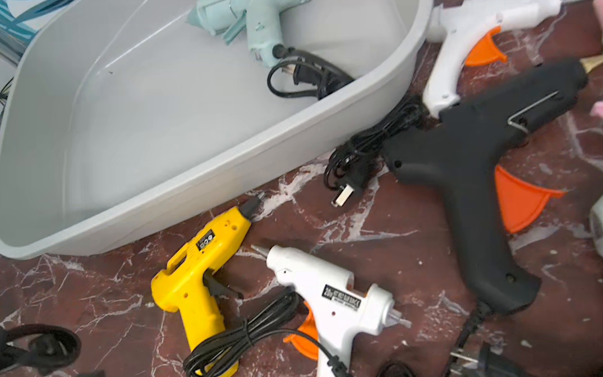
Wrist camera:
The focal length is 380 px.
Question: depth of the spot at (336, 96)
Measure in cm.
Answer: 26.6cm.

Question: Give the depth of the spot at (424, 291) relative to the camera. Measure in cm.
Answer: 29.0cm.

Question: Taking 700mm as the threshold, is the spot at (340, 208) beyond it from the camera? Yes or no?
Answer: No.

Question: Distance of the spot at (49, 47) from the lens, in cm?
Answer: 48.0cm.

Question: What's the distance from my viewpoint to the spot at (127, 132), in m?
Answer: 0.465m.

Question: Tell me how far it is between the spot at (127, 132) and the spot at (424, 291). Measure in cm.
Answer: 38.3cm.

